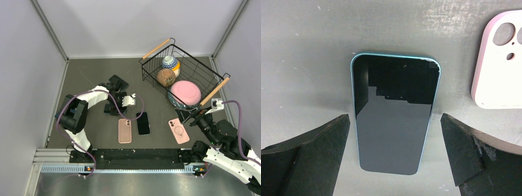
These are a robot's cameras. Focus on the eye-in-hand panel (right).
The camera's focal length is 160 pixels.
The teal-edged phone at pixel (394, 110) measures 0.07 meters across.
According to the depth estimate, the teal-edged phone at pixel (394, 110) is 0.15 meters from the camera.
